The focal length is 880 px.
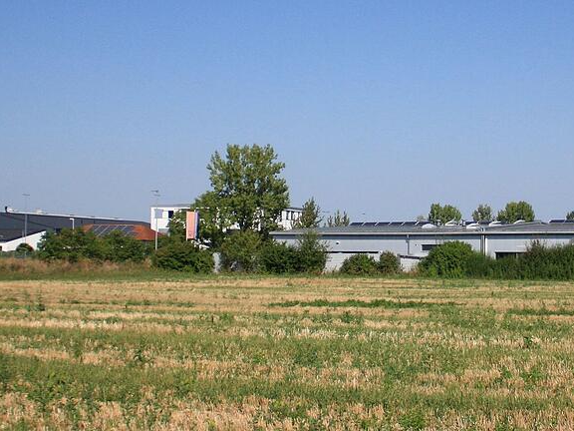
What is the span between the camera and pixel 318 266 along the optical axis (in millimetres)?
71211

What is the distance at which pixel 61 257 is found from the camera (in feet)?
239

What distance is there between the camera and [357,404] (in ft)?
39.3

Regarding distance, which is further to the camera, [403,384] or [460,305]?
[460,305]

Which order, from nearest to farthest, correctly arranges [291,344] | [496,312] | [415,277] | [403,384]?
1. [403,384]
2. [291,344]
3. [496,312]
4. [415,277]

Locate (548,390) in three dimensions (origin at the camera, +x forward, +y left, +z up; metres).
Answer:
(13.40, -3.91, -2.62)

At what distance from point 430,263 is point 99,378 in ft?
183

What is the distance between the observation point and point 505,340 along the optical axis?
19683 mm

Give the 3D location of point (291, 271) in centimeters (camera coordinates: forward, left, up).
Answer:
(7075, -35, -450)

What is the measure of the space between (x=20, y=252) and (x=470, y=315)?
59669 millimetres

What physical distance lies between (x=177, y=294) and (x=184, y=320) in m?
14.5

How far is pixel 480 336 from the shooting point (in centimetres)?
2040

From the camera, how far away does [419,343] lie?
18.9 metres

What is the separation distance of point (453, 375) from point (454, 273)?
171 ft

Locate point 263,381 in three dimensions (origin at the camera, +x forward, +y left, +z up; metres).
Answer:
(13.78, 0.37, -2.58)

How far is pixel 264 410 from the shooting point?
11.7 metres

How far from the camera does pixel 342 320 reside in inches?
979

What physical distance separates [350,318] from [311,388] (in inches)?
486

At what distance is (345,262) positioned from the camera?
229ft

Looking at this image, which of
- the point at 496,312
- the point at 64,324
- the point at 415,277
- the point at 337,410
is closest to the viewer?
the point at 337,410

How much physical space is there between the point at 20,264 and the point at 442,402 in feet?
173

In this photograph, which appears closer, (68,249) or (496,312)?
(496,312)
